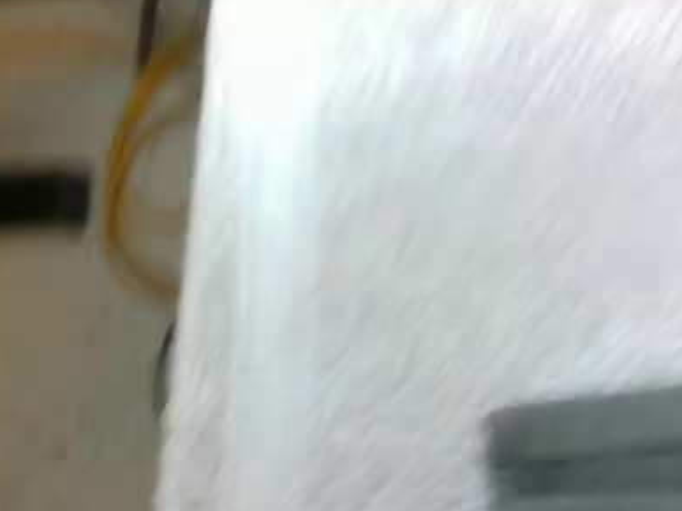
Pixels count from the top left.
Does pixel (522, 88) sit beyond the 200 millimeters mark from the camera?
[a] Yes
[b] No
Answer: [a] Yes
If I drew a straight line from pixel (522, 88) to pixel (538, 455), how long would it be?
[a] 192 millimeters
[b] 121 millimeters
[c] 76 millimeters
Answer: [b] 121 millimeters
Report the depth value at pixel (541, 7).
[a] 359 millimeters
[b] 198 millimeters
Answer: [a] 359 millimeters
